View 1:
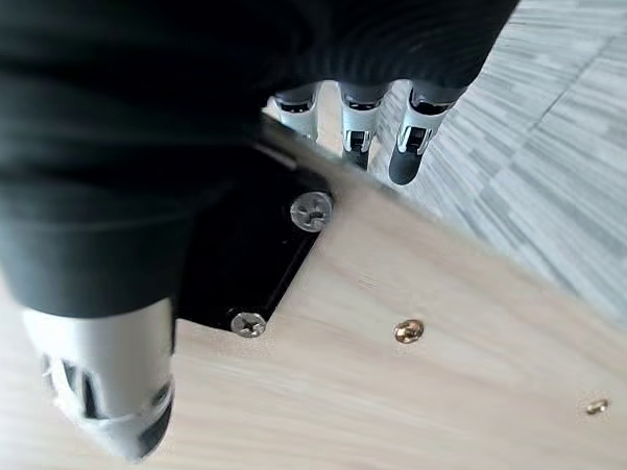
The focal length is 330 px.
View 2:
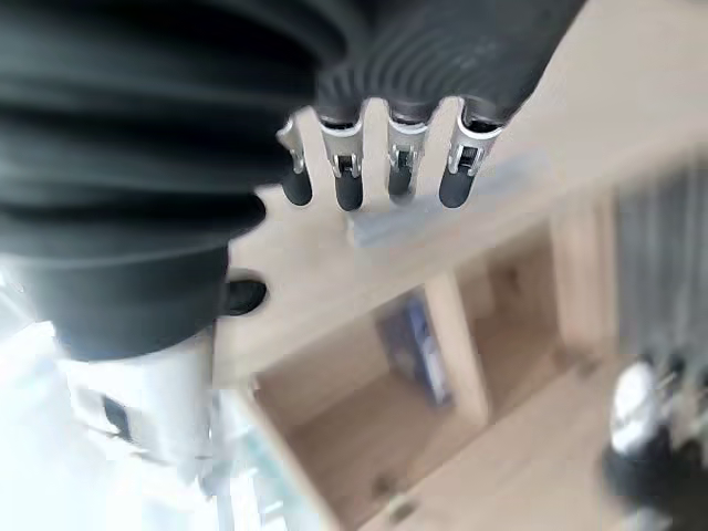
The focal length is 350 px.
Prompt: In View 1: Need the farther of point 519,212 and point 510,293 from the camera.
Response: point 519,212

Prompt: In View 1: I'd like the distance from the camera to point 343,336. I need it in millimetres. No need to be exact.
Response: about 112 millimeters

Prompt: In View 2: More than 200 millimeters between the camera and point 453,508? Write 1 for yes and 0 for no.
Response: 1

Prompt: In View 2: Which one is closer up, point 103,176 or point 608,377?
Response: point 103,176

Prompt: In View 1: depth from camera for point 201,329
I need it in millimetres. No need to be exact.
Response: about 100 millimeters

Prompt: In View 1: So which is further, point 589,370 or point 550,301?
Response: point 589,370

